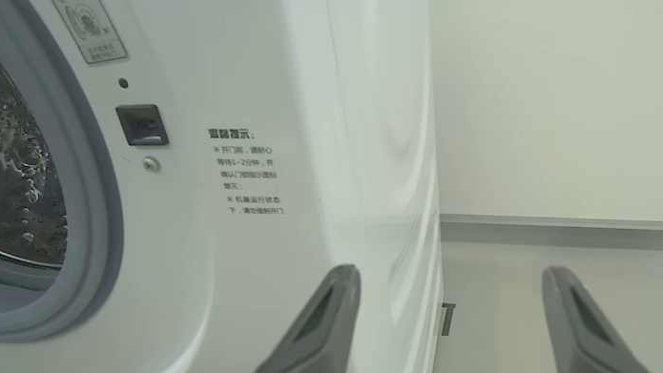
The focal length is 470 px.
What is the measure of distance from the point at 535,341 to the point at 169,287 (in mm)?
590

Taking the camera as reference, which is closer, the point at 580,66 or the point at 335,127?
the point at 335,127

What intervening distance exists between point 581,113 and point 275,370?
84.2cm

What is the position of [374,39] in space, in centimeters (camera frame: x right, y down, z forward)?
(2.9, -9.5, 32.5)

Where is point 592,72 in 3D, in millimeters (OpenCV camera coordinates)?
(429, -197, 749)

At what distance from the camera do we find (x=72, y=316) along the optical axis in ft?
1.17

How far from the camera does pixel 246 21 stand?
221 mm

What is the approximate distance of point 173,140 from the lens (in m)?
0.28

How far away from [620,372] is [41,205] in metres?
0.73

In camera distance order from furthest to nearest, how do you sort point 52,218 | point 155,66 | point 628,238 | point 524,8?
point 628,238, point 524,8, point 52,218, point 155,66

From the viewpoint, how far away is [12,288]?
0.42m

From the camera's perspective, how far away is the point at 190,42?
23.1 centimetres

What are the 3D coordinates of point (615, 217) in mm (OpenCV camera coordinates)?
(544, 48, 825)

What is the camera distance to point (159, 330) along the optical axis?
344mm

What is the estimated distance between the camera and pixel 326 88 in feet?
0.82

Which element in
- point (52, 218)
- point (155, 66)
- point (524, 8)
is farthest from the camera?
point (524, 8)

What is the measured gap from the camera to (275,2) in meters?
0.21

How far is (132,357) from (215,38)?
25.6 centimetres

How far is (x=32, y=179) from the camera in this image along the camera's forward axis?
0.69m

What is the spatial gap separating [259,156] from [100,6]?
0.10 m

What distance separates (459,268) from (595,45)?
465 mm

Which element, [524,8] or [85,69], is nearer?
[85,69]

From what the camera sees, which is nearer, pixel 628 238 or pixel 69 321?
pixel 69 321
